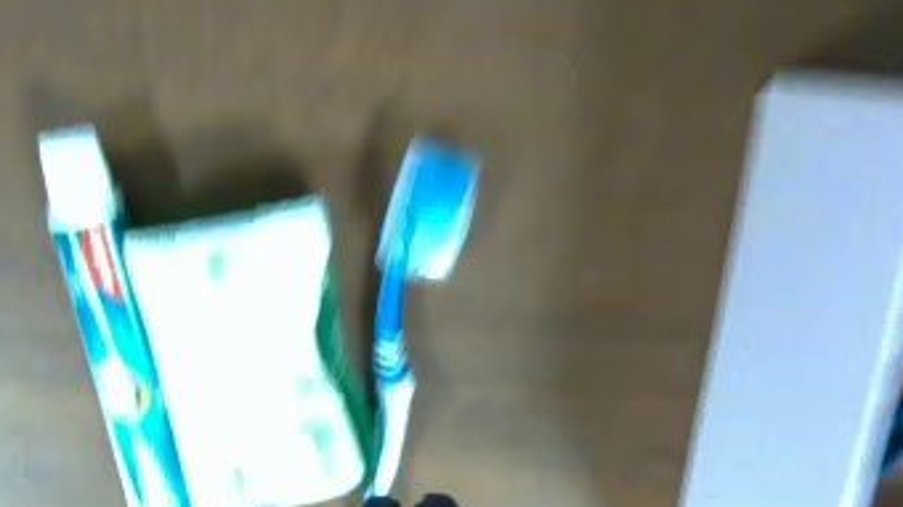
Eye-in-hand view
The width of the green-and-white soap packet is 2.1 in.
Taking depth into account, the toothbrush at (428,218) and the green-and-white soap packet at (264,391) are 2.7 in apart.
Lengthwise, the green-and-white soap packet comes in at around 3.4 in.
